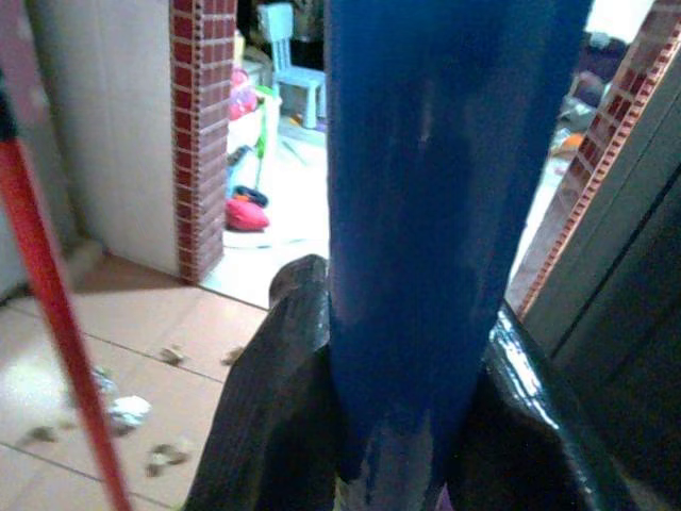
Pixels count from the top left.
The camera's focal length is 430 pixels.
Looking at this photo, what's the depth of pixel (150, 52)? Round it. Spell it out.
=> ninety-four centimetres
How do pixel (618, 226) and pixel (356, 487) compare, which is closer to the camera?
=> pixel (356, 487)
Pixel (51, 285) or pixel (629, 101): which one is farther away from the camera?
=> pixel (629, 101)
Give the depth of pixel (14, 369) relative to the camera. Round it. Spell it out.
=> ninety-three centimetres
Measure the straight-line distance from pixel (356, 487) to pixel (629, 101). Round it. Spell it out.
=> ninety-nine centimetres
